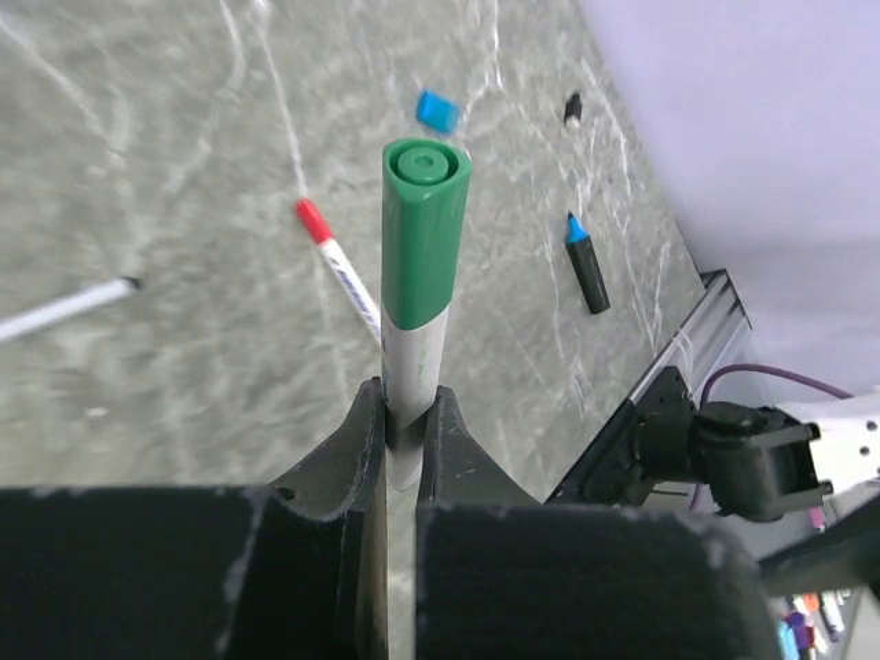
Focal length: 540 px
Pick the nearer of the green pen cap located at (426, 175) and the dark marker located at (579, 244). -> Of the green pen cap located at (426, 175) and the dark marker located at (579, 244), the shallower in depth is the green pen cap.
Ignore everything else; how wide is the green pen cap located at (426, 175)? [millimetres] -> The estimated width of the green pen cap located at (426, 175) is 13 millimetres.
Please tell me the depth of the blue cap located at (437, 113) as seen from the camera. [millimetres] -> Relative to the camera, the blue cap located at (437, 113) sits at a depth of 423 millimetres.
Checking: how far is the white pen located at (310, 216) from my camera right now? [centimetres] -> Measured from the camera, the white pen located at (310, 216) is 35.0 centimetres away.
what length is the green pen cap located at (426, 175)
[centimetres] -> Tip to tip, the green pen cap located at (426, 175) measures about 3.3 centimetres.
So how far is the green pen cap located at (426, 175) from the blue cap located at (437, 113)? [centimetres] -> The 3D distance between the green pen cap located at (426, 175) and the blue cap located at (437, 113) comes to 37.0 centimetres.
